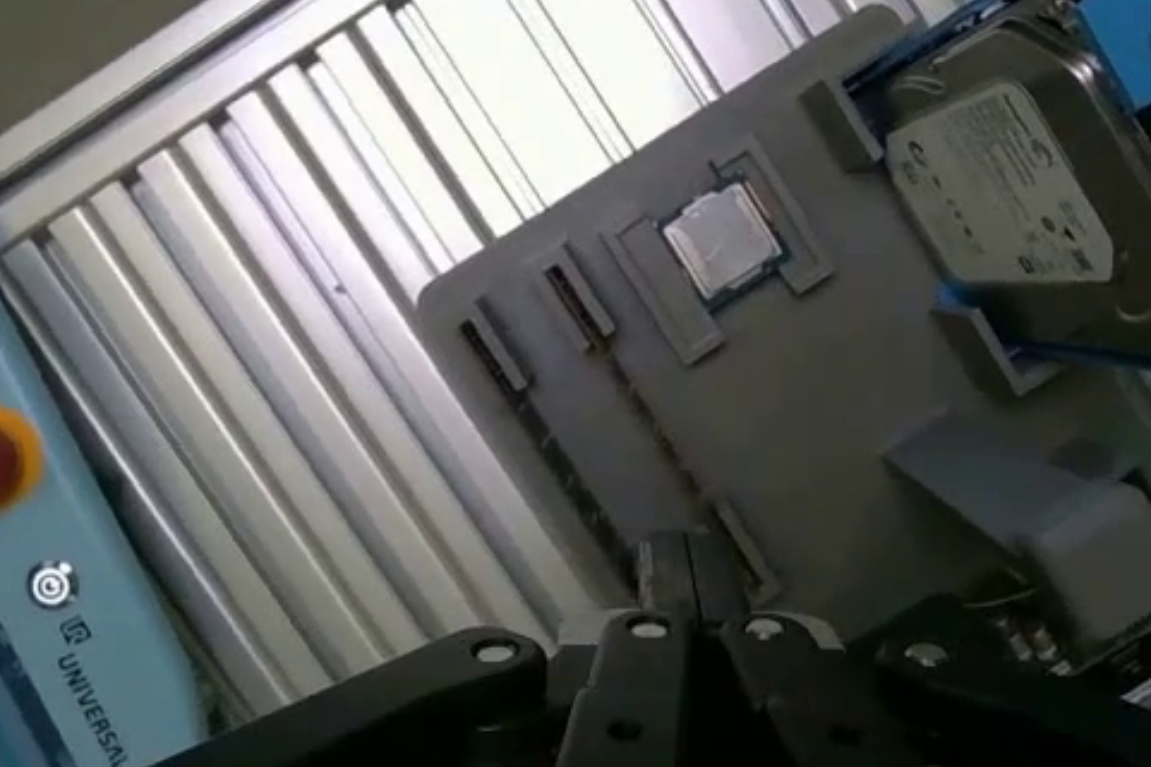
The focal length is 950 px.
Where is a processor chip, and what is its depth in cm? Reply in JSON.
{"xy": [720, 238], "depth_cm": 33.6}
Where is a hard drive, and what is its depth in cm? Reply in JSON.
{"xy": [1099, 233], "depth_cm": 23.3}
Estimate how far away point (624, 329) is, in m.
0.345
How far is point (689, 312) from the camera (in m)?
0.339
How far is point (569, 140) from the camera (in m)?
0.352
